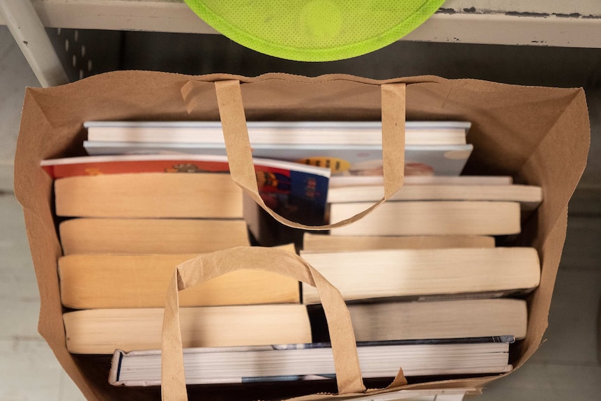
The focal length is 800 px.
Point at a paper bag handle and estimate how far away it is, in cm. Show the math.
Position in the image: (245, 151)
Opposite edges: (226, 141), (404, 151)
Size in pixels = sqrt((404 - 226)^2 + (151 - 141)^2) = 178 px
Real size ≈ 10.0 cm
Distance from the camera = focal length * real size / size in pixels = 800 * 10.0 / 178 = 44.9 cm
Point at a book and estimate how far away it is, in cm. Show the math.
Position in the image: (318, 361)
Opposite edges: (111, 369), (507, 353)
Size in pixels = sqrt((507 - 111)^2 + (369 - 353)^2) = 396 px
Real size ≈ 22.6 cm
Distance from the camera = focal length * real size / size in pixels = 800 * 22.6 / 396 = 45.7 cm
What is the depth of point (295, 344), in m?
0.451
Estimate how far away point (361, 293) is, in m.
0.466
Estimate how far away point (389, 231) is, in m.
0.488
